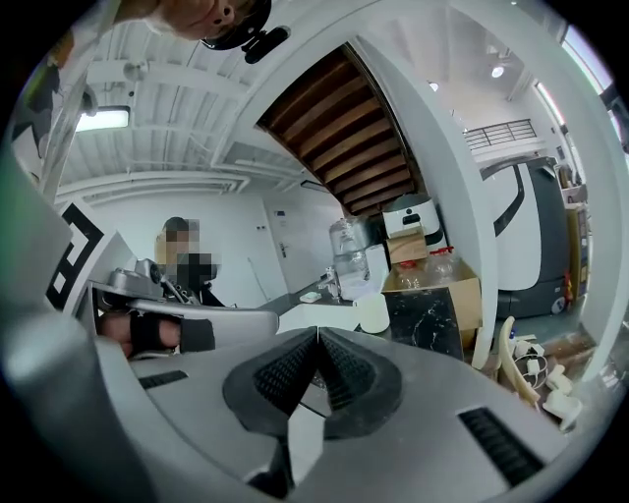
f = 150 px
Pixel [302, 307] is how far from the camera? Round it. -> Approximately 80 centimetres
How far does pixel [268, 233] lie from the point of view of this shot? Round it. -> Approximately 290 centimetres
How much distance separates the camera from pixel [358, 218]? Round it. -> Approximately 176 centimetres
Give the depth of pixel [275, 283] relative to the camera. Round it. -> Approximately 280 centimetres
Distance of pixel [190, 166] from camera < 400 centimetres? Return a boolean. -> True
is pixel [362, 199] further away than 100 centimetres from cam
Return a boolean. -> True
